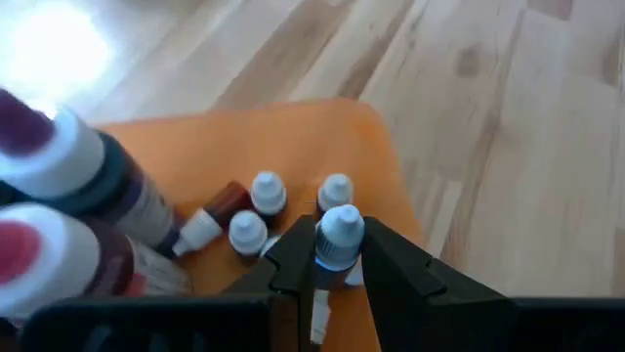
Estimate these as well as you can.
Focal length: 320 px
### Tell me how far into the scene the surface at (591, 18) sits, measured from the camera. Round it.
12 in.

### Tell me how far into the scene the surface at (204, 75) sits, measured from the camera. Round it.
10 in.

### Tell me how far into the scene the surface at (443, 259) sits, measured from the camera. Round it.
7 in.

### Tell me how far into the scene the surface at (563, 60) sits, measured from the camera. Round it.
11 in.

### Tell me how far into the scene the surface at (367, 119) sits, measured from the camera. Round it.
9 in.

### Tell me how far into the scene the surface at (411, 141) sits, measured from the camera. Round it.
9 in.

